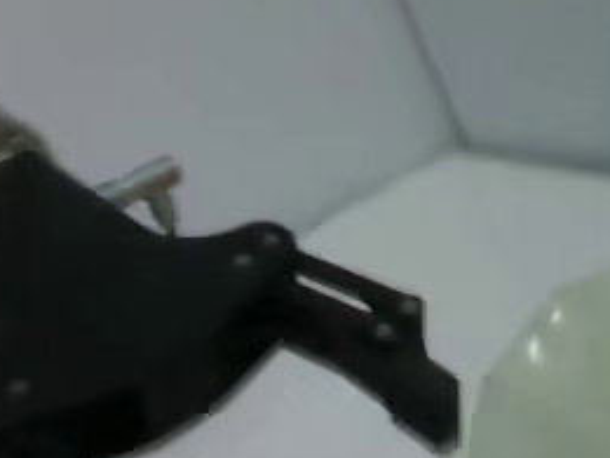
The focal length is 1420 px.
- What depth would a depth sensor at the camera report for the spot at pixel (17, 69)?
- Maybe 88.6 centimetres.
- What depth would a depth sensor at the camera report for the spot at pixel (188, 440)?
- Maybe 73.4 centimetres.
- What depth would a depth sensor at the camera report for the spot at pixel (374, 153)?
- Maybe 97.8 centimetres.
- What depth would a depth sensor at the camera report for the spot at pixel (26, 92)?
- Maybe 89.1 centimetres.
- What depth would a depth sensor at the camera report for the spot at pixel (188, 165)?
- Maybe 93.5 centimetres.
